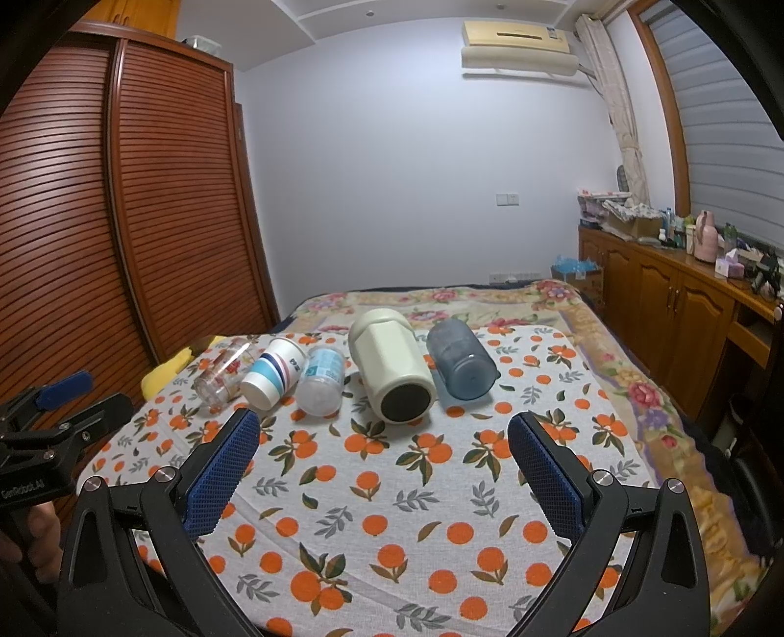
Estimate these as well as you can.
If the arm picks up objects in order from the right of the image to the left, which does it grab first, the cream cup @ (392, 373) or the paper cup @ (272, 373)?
the cream cup
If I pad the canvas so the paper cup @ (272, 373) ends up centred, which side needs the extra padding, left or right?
left
